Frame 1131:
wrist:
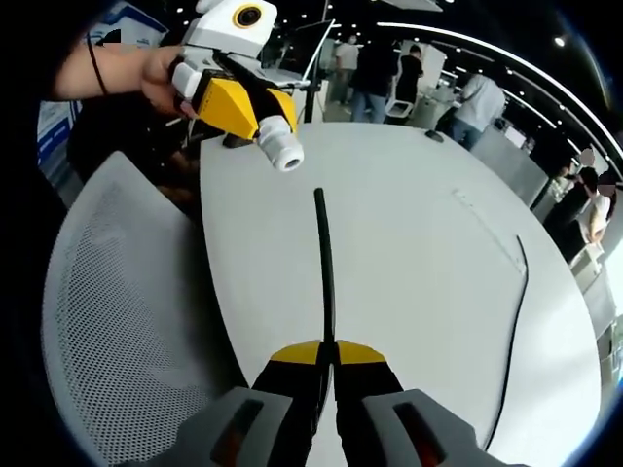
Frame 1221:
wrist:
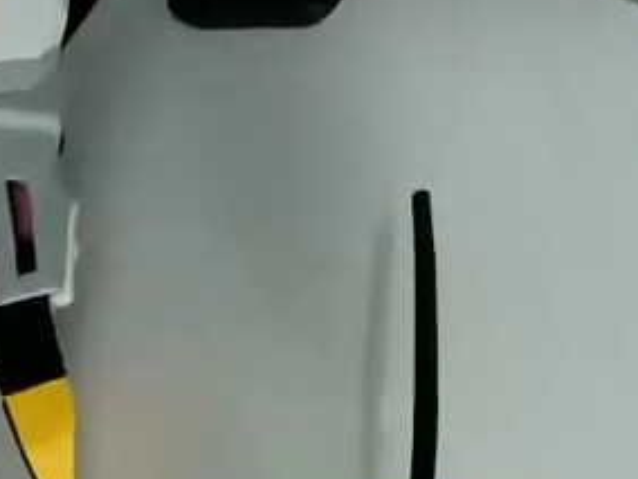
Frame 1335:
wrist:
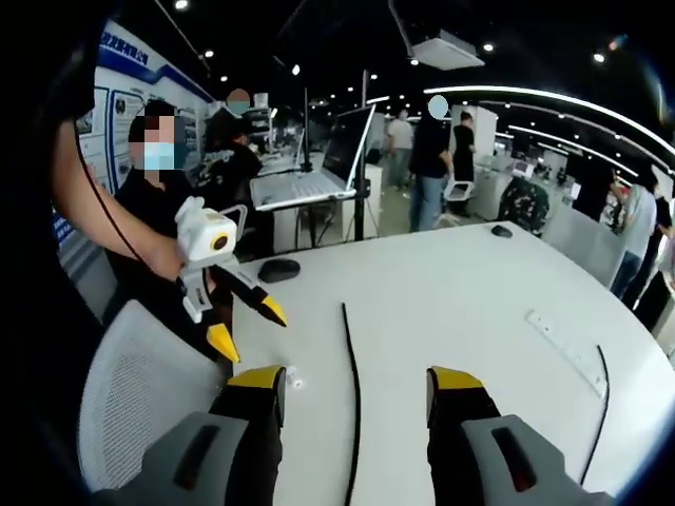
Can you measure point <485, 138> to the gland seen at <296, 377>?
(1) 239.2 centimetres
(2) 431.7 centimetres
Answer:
2
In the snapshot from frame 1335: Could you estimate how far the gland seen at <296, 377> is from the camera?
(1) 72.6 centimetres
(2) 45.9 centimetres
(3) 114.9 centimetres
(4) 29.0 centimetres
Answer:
4
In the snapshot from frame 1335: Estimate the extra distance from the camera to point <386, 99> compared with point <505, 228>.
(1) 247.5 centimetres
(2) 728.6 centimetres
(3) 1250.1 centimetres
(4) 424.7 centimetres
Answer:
1
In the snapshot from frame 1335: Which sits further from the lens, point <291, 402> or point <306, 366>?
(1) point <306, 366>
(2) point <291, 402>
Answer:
1
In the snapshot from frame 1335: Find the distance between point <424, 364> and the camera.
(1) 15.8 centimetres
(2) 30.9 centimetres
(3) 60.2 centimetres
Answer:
2
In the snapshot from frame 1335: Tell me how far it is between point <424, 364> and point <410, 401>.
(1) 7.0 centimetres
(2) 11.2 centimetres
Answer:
1
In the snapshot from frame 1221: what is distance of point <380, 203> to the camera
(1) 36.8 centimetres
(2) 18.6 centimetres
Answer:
2
